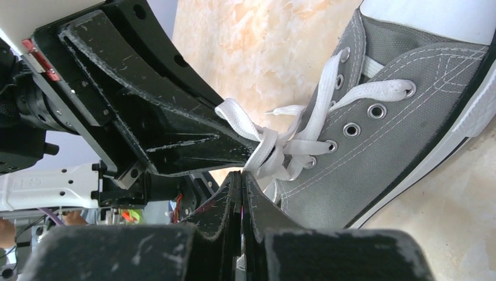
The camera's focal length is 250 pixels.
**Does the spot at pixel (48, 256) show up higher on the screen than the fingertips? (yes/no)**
no

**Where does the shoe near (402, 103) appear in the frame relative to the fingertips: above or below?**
above

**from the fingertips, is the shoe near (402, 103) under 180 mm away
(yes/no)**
yes

